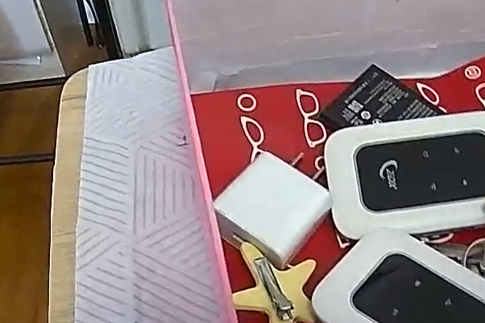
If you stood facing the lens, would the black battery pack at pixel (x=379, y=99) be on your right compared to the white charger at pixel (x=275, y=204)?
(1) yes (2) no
2
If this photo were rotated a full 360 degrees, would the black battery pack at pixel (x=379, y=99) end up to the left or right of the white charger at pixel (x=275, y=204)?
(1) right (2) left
1
